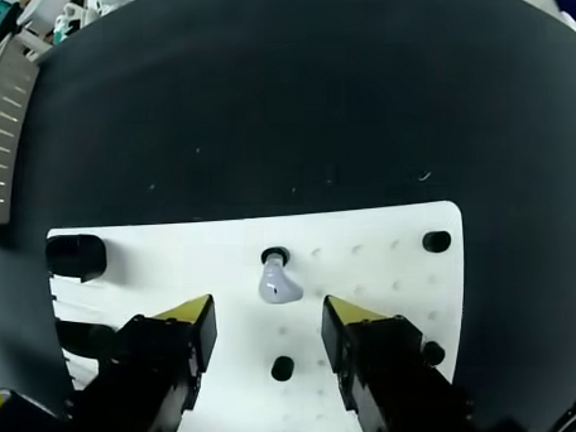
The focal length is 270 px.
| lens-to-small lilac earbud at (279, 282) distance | 0.100 m |
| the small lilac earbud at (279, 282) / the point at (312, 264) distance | 0.034 m |
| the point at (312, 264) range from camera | 0.130 m |
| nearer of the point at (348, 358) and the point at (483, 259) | the point at (348, 358) |
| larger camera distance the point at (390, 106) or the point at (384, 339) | the point at (390, 106) |
